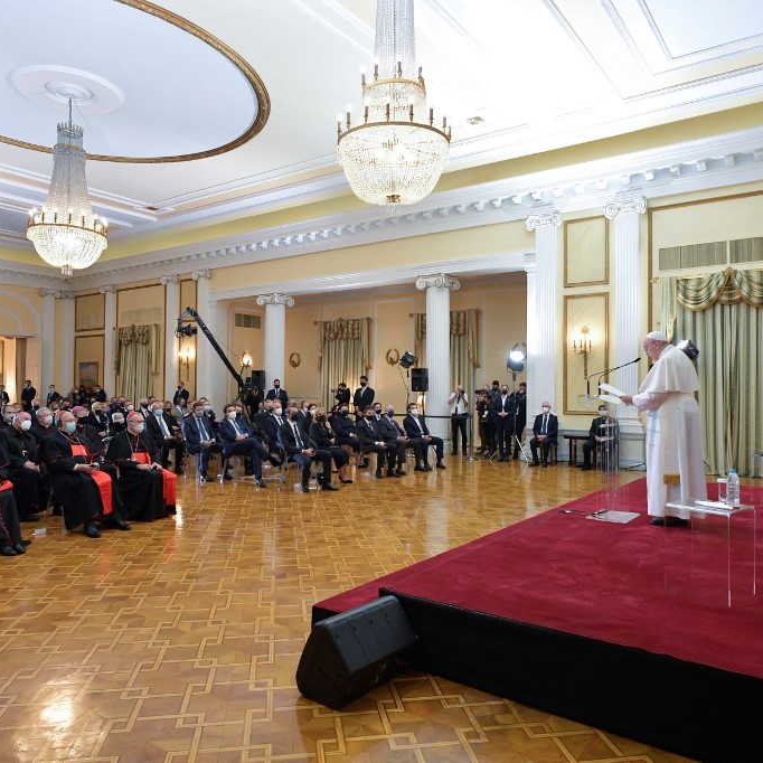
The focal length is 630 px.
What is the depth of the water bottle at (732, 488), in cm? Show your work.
Edges: (733, 468), (733, 508)
Physical size ≈ 24.3 cm
Size in the image = 508 - 468 = 40 px
Distance from the camera = focal length × physical size / size in the image = 630 × 24.3 / 40 = 382.7 cm
